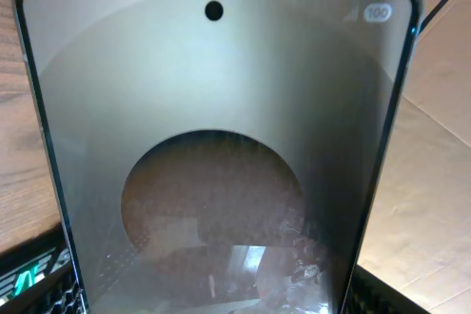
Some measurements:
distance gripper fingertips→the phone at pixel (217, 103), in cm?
That's about 5 cm.
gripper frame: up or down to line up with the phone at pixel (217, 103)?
It's up in the gripper's frame.
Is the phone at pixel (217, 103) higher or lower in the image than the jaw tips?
In the image, the phone at pixel (217, 103) appears higher than the jaw tips.
